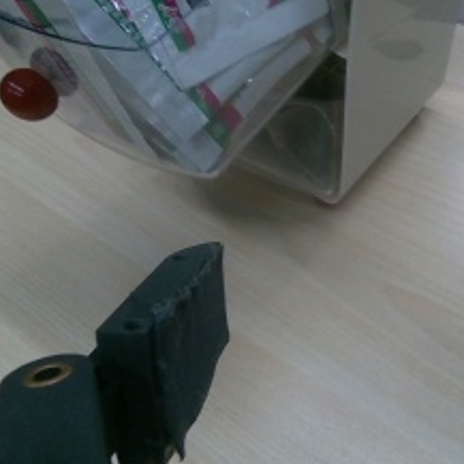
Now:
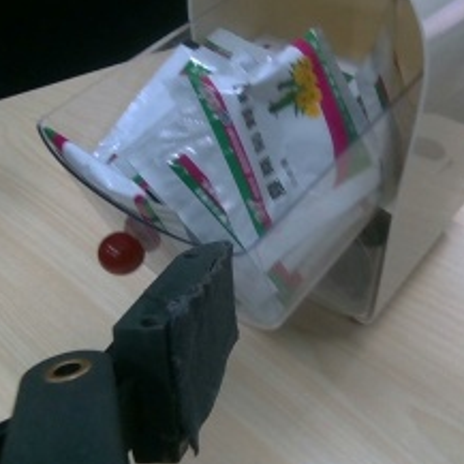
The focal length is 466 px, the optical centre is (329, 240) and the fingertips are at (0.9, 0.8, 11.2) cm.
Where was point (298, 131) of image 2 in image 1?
out of view
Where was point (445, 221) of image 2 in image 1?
[418, 107]
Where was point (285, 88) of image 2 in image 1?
out of view
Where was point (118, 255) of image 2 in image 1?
[23, 94]
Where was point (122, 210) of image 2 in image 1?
[8, 21]
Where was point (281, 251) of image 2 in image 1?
[207, 72]
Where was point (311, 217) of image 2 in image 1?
[242, 37]
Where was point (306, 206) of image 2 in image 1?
[236, 24]
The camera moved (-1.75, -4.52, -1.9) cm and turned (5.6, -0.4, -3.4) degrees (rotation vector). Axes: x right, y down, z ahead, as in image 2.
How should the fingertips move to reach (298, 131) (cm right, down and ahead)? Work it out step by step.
Same point in image 1: out of view, so can't triangulate
Depth by eye ≈ 17.8 cm
Right of the camera = (x - centre x) · depth / focal length = (298 - 329) · 17.8 / 466 = -1.2 cm
Down from the camera = (y - centre y) · depth / focal length = (131 - 240) · 17.8 / 466 = -4.2 cm
Offset = (right, down, depth) - fingertips = (-1.2, -4.2, 17.8) - (0.9, 0.8, 11.2) = (-2.1, -5.0, 6.6) cm
Between the fingers? no
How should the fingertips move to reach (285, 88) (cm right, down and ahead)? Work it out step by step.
Same point in image 1: out of view, so can't triangulate
Depth by eye ≈ 17.1 cm
Right of the camera = (x - centre x) · depth / focal length = (285 - 329) · 17.1 / 466 = -1.6 cm
Down from the camera = (y - centre y) · depth / focal length = (88 - 240) · 17.1 / 466 = -5.6 cm
Offset = (right, down, depth) - fingertips = (-1.6, -5.6, 17.1) - (0.9, 0.8, 11.2) = (-2.5, -6.4, 5.9) cm
Between the fingers? no
